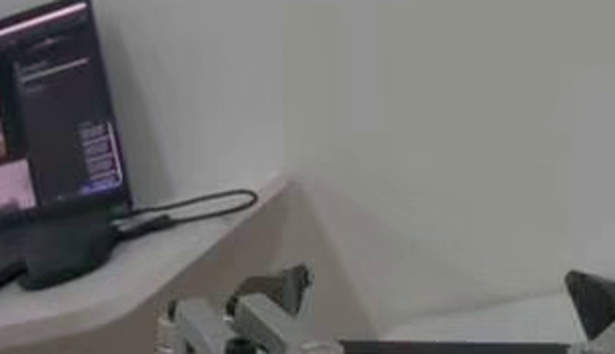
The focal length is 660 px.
**how far is it the point at (x=555, y=161) to the point at (x=211, y=243)
Report lengths in meters. Number only.**
0.375

**how far is it the point at (x=161, y=99) to the point at (x=201, y=145)
Report lengths in meters. Number only.**
0.073

**how far is it the point at (x=463, y=177) to the point at (x=153, y=73)
Report lengths in meters. Number only.**
0.385

